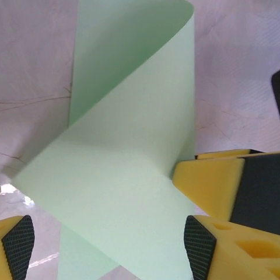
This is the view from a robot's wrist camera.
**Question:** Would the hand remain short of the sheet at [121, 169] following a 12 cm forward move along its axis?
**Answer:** no

